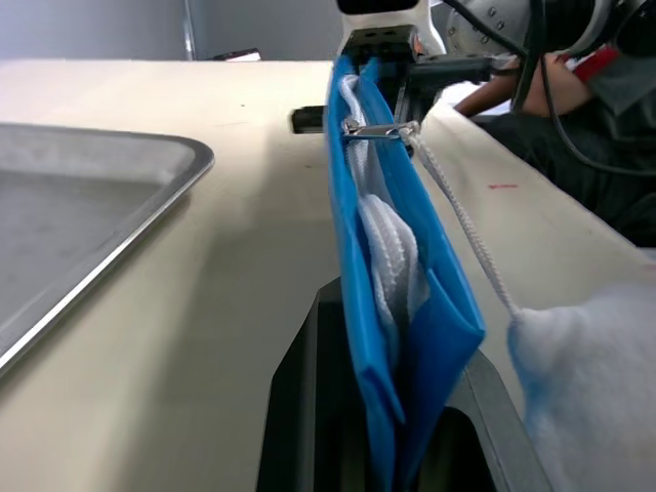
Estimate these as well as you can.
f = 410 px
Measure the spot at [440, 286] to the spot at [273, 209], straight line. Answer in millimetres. 181mm
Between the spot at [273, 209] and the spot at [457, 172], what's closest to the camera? The spot at [273, 209]
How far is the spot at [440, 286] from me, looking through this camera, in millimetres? 61mm
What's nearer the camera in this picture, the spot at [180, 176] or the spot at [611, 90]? The spot at [180, 176]
